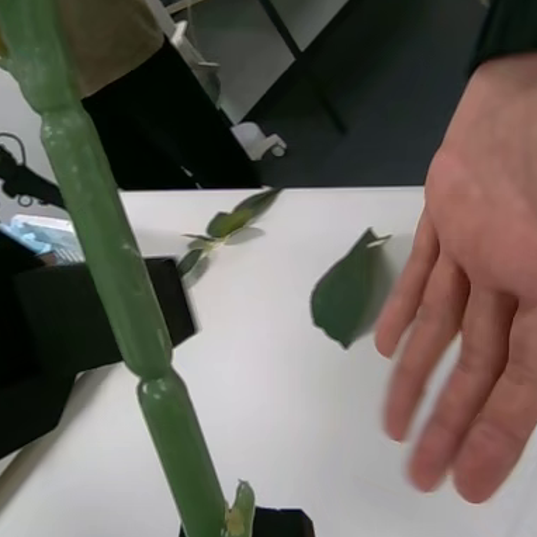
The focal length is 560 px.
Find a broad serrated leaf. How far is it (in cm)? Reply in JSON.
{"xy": [342, 301], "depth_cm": 44.4}
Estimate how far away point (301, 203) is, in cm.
60.4
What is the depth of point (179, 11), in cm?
232.4
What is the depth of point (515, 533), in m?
0.274
